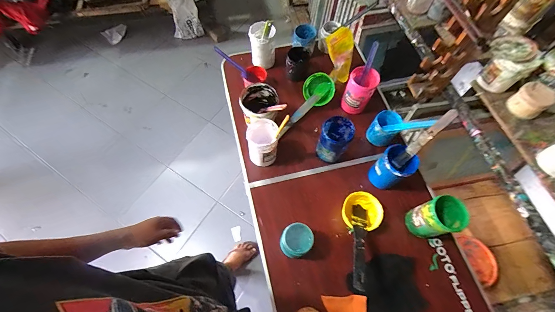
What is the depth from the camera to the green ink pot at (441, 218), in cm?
75.7
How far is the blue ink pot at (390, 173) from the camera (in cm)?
81.3
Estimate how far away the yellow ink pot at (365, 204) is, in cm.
79.3
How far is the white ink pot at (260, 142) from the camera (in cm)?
84.2
